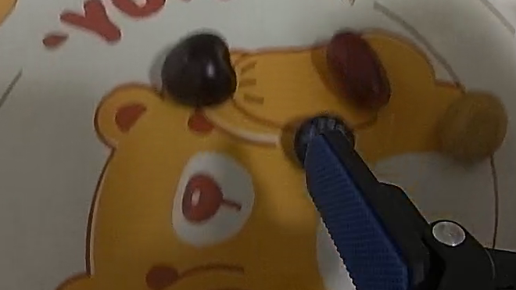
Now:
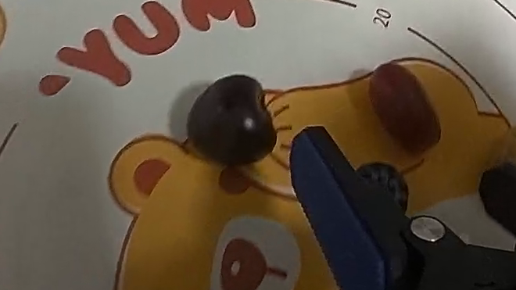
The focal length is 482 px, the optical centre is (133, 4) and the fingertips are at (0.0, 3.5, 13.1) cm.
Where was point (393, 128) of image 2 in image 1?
[347, 88]
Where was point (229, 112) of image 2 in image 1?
[194, 62]
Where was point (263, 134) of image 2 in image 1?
[224, 82]
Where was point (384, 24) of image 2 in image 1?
[351, 0]
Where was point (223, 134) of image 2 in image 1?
[190, 82]
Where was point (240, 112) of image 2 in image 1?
[204, 62]
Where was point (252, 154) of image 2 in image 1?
[215, 100]
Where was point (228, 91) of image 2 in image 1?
[195, 45]
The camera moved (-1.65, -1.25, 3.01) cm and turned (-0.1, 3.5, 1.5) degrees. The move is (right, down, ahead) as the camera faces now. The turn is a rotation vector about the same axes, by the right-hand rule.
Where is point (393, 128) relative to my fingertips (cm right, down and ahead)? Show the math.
In image 1: (347, 88)
Lens distortion: too large to triangulate
Estimated depth ≈ 13.7 cm
Right of the camera ≈ 8.5 cm
Down from the camera ≈ 4.0 cm
From the fingertips = (right, down, depth) - fingertips = (8.5, 4.0, 13.7) - (0.0, 3.5, 13.1) = (8.5, 0.5, 0.6) cm
If I closed now, would that point be between the fingertips? no
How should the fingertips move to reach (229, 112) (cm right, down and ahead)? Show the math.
In image 1: (194, 62)
Lens distortion: small
Without the rotation = (194, 62) rotated by (0.1, -3.5, -1.5) degrees = (166, 60)
Shift in x = 166 - 229 = -63 px
Pixels from centre = 166 - 133 = 33 px
Depth = (focal length · move right - pixels from centre · move ahead) / shift = (482 · (-1.65) - 33 · 3.01) / (-63) = (-795.3 - 99.33) / (-63) = -894.63 / (-63) = 14.2 cm
Right of the camera = (x - centre x) · depth / focal length = (229 - 133) · 14.2 / 482 = 2.8 cm
Down from the camera = (y - centre y) · depth / focal length = (112 - 4) · 14.2 / 482 = 3.2 cm
From the fingertips = (right, down, depth) - fingertips = (2.8, 3.2, 14.2) - (0.0, 3.5, 13.1) = (2.8, -0.3, 1.1) cm
If I closed now, would that point be between the fingertips? maybe
